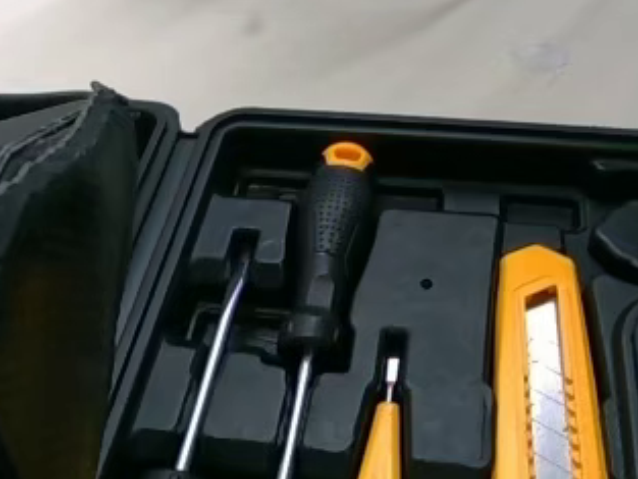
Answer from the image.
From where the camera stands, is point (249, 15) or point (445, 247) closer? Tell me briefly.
Measured from the camera, the closer of point (249, 15) and point (445, 247) is point (445, 247).
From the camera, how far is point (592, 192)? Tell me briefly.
The distance from the camera to point (592, 192) is 10.6 inches.
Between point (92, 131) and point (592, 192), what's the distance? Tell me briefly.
Straight-line distance, point (92, 131) to point (592, 192): 8.7 inches.
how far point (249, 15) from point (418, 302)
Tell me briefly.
Straight-line distance, point (249, 15) to point (418, 302): 8.4 inches.
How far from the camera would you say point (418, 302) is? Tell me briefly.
Point (418, 302) lies at roughly 9.4 inches from the camera.
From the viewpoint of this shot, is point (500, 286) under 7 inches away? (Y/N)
N
